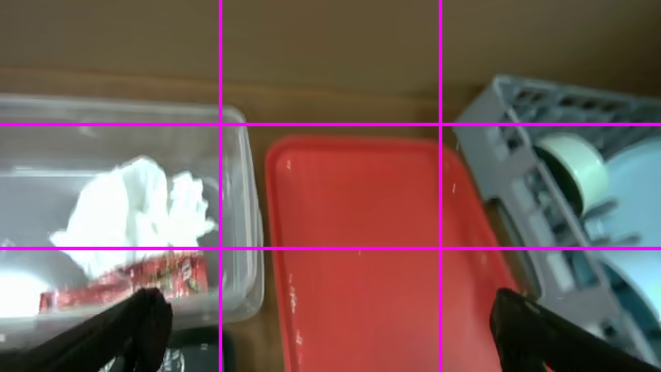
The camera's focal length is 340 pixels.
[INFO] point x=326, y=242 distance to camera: 0.397 metres
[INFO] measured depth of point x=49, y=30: 0.386 metres
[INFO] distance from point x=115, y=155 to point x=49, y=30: 0.185 metres
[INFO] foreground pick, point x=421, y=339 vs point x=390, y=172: Point x=421, y=339
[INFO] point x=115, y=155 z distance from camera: 0.348 metres
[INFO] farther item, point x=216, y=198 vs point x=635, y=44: Point x=635, y=44
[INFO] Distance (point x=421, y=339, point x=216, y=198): 0.276 metres
